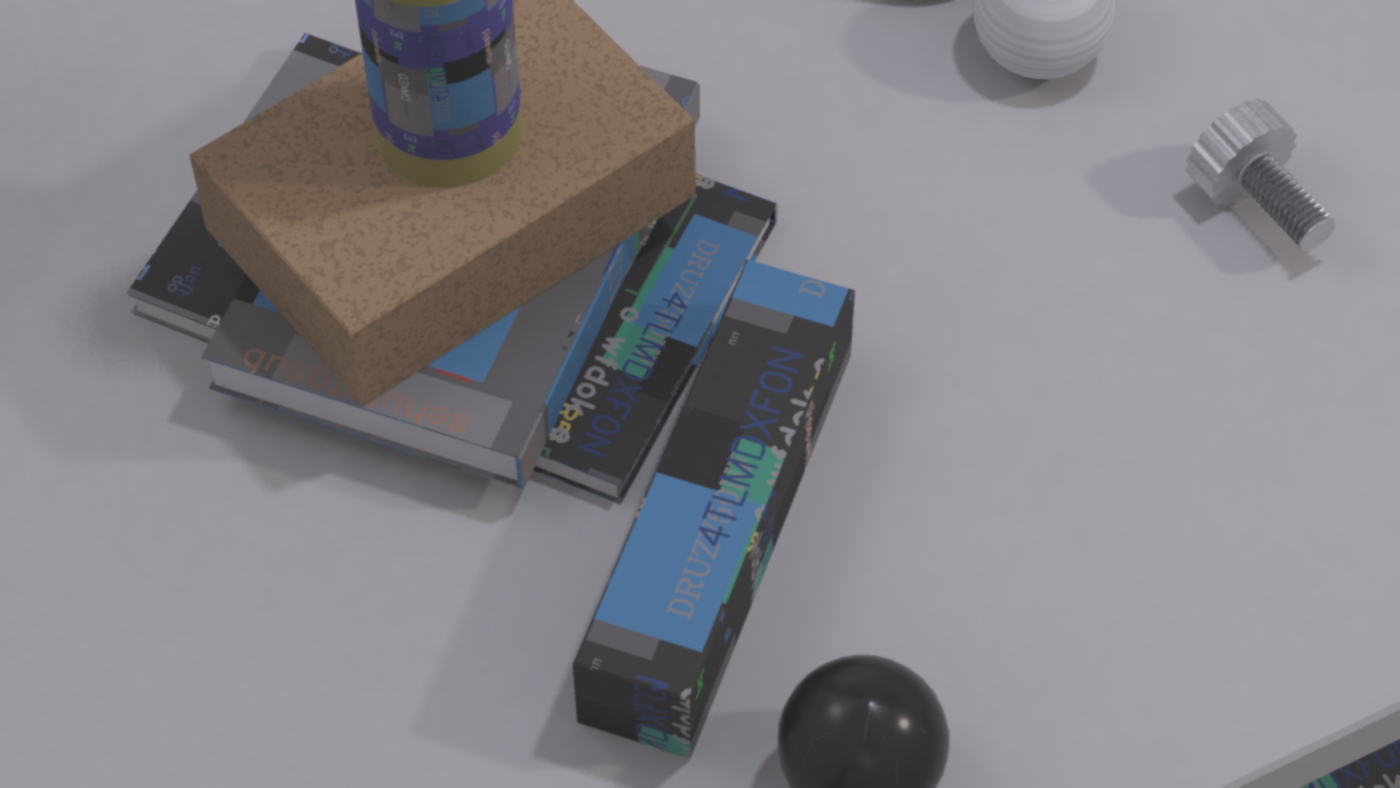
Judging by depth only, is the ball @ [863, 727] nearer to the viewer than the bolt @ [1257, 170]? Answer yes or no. yes
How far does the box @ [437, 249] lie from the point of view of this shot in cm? about 101.4 cm
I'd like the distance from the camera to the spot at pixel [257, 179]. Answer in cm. about 103.0 cm
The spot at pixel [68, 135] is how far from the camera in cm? about 113.7 cm
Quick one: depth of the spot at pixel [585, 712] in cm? about 99.3 cm
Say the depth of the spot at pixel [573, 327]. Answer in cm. about 104.9 cm
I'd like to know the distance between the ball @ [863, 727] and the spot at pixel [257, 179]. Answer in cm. about 27.8 cm
